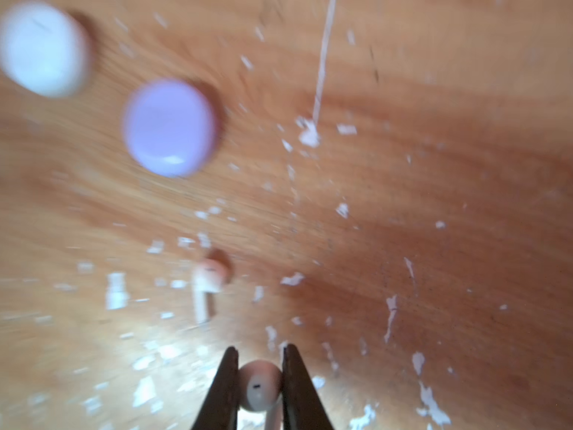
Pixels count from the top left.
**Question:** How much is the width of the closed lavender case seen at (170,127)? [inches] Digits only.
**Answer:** 2.0

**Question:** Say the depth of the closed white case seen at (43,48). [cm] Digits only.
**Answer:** 14.4

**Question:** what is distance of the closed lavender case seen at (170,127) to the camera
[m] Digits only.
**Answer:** 0.133

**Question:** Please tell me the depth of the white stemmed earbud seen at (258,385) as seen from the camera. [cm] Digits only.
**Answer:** 8.5

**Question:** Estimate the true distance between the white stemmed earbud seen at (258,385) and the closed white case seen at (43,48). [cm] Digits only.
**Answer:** 20.0

